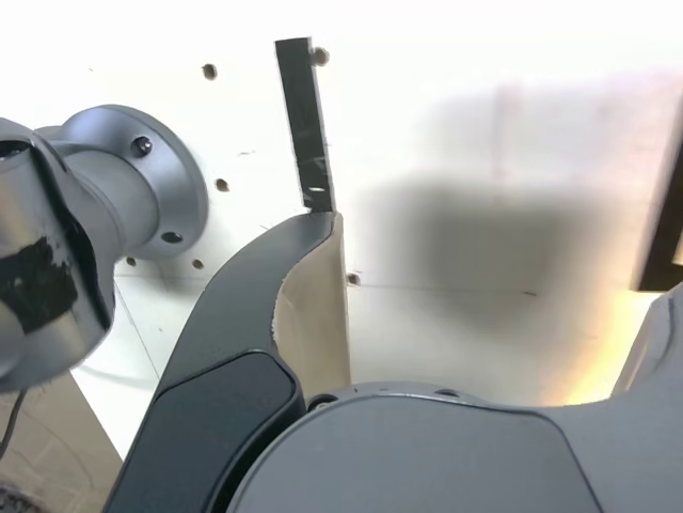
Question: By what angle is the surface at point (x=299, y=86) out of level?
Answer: 1 degree

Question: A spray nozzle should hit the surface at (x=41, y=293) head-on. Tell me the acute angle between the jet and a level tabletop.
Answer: 10 degrees

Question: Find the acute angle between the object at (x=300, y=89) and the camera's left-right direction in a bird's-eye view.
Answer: 82 degrees

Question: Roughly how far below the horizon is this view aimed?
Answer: 56 degrees

